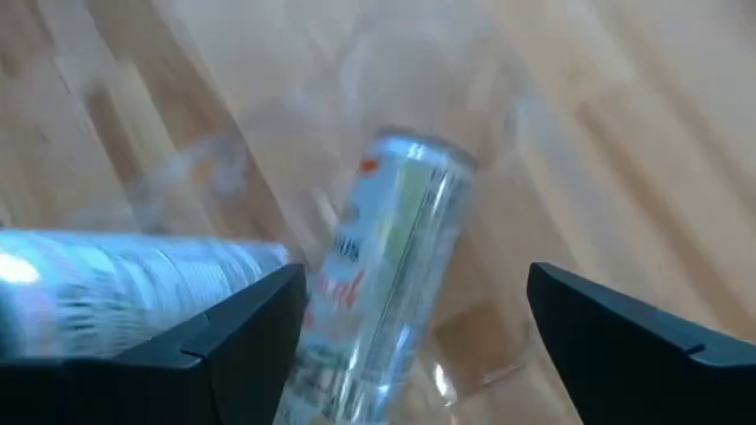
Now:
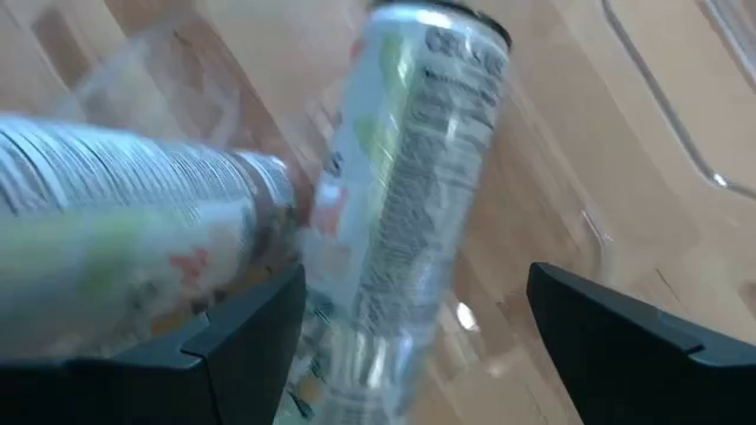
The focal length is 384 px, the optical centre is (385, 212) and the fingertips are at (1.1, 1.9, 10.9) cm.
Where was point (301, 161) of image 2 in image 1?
[303, 244]
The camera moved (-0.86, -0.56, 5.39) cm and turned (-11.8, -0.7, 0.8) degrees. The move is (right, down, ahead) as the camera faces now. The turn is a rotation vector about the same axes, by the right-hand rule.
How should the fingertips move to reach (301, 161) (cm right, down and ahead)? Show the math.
In image 1: (303, 244)
Lens distortion: small
Corrected for the turn = (303, 244) rotated by (11.8, 0.7, -0.8) degrees = (308, 166)
Shift in x = 308 − 301 = 7 px, too small to triangulate
Depth by eye ≈ 17.7 cm
Right of the camera = (x − centre x) × depth ÷ focal length = (301 − 385) × 17.7 ÷ 384 = -3.9 cm
Down from the camera = (y − centre y) × depth ÷ focal length = (161 − 212) × 17.7 ÷ 384 = -2.4 cm
From the fingertips = (right, down, depth) − fingertips = (-3.9, -2.4, 17.7) − (1.1, 1.9, 10.9) = (-5.0, -4.3, 6.8) cm
Would the fingertips close on that exact spot? no
